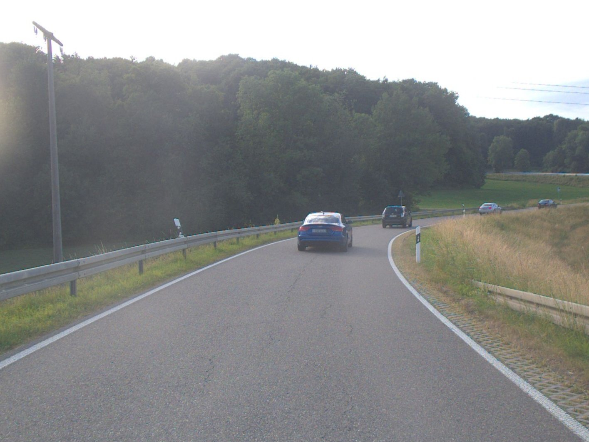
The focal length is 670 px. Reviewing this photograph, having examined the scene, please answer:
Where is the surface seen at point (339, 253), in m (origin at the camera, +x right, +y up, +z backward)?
(1.53, -1.07, -22.99)

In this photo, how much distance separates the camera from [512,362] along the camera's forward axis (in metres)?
7.08

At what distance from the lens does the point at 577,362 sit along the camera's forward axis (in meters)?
7.03

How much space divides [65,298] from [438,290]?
22.6 ft

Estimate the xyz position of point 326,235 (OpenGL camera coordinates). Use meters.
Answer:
(1.09, -0.46, -23.16)

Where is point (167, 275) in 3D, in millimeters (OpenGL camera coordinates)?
(-2845, -1162, -15146)

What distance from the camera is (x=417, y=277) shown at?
613 inches

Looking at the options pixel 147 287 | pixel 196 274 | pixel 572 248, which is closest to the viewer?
pixel 147 287

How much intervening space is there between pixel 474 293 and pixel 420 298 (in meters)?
1.07

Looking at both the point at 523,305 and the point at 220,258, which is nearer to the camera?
the point at 523,305

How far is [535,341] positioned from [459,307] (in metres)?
3.02

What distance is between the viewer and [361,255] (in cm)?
2207

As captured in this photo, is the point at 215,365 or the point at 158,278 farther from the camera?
the point at 158,278

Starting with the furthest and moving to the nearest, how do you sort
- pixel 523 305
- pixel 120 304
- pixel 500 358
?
pixel 120 304, pixel 523 305, pixel 500 358

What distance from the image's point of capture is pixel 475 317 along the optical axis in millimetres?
9922

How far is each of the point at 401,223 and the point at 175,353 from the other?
144 feet

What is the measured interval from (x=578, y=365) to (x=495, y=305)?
3667 millimetres

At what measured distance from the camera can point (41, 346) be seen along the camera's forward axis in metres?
7.50

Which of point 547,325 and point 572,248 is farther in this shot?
point 572,248

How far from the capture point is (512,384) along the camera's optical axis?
614cm

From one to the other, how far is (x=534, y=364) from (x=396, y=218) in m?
43.1

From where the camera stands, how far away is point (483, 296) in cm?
1191

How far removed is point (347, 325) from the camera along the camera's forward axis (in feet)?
30.0
